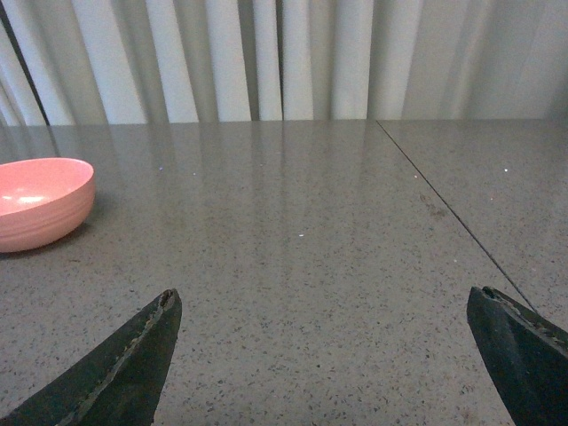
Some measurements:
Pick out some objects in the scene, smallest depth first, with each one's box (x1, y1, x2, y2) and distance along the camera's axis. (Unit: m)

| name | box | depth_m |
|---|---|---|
| pink bowl | [0, 158, 95, 252] | 0.391 |
| white curtain | [0, 0, 568, 126] | 0.672 |

